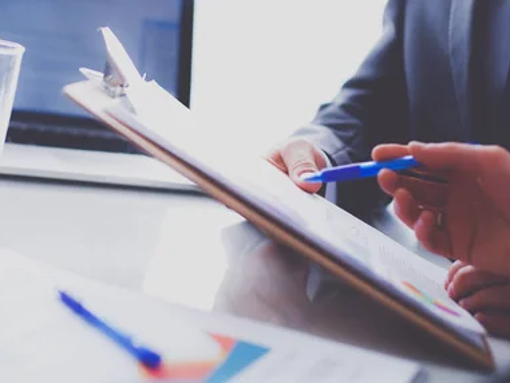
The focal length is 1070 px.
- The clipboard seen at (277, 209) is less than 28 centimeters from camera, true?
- no
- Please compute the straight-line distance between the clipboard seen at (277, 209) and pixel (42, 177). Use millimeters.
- Looks like 399 millimeters.
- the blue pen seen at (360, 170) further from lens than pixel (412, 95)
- no
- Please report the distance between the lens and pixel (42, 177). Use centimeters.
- It's 98.7 centimeters away.
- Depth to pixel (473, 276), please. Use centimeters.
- Maybe 75.6 centimeters.
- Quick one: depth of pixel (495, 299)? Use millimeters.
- That's 727 millimeters.
